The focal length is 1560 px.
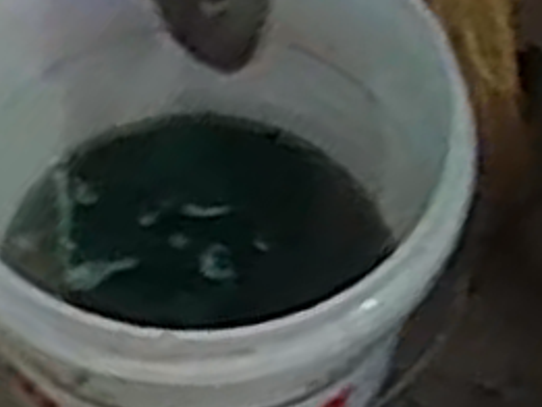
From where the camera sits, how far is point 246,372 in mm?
693

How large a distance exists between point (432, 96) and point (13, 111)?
0.773ft

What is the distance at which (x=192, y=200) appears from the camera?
899 millimetres

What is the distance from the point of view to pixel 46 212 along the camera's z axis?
88.8cm

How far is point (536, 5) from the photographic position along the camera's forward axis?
1.150 meters

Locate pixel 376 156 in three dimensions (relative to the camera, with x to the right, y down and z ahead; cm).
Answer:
(6.3, -2.8, 92.5)

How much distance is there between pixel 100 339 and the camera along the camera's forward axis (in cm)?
67.4

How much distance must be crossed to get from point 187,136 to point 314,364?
217 millimetres

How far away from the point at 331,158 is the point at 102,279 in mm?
154

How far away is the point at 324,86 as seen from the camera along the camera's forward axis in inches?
35.09

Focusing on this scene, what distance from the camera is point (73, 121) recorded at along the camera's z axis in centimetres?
87.9

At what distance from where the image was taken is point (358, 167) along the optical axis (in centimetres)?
93.4

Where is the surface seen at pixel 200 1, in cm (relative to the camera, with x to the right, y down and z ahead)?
(-3.7, -10.5, 81.0)

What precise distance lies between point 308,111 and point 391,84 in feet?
0.178

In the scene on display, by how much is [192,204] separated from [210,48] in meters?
0.103

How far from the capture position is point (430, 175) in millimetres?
926

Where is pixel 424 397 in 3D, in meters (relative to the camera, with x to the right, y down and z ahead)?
(0.091, 0.115, 0.934)
